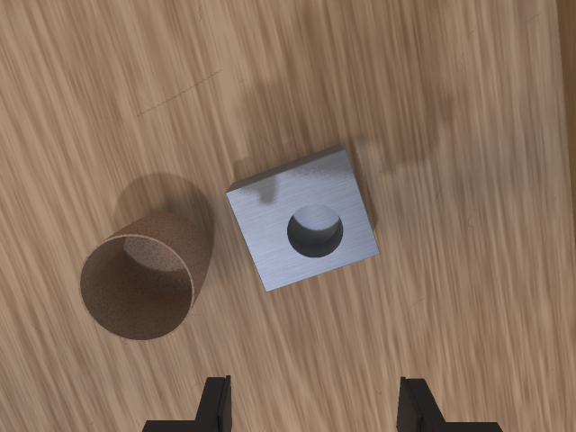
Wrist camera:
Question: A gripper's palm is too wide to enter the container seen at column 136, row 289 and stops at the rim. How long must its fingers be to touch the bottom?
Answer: 2 in.

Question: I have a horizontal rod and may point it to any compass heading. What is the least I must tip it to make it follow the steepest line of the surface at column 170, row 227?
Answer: 88°.

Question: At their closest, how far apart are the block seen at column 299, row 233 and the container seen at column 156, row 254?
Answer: 1 in.

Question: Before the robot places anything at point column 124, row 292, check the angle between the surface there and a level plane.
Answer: 87°.

